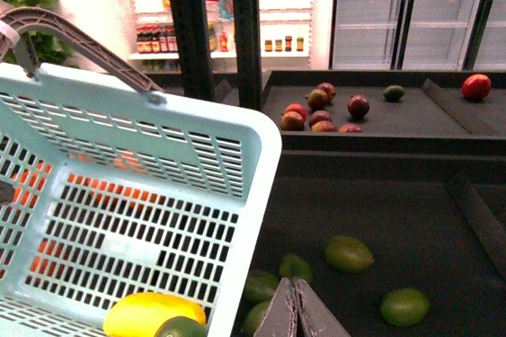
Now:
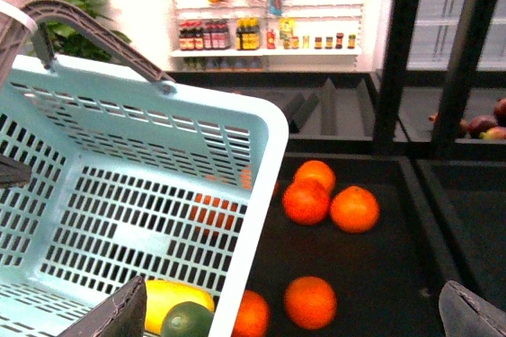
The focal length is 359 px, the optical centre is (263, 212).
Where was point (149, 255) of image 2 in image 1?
[138, 266]
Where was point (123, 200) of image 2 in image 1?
[111, 210]
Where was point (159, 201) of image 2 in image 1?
[148, 210]
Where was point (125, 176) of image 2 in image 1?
[112, 184]
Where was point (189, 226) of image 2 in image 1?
[179, 235]
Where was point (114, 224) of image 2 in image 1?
[102, 234]
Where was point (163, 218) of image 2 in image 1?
[152, 228]
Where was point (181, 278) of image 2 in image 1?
[171, 289]
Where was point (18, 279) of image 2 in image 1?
[1, 293]
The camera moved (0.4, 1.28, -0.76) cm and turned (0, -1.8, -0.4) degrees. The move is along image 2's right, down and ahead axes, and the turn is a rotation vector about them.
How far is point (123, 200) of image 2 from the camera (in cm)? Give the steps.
Same point in image 1: (111, 210)
Lens distortion: small
Without the rotation = (111, 210) rotated by (0, 1.8, 0.4) degrees = (124, 209)
Parallax in y = 209 − 200 = 9 px, too small to triangulate
Estimated depth ≈ 54.9 cm
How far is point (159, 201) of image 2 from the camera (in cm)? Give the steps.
Same point in image 1: (148, 210)
Lens distortion: small
Without the rotation = (148, 210) rotated by (0, 1.8, 0.4) degrees = (160, 209)
Parallax in y = 209 − 201 = 8 px, too small to triangulate
Estimated depth ≈ 54.3 cm
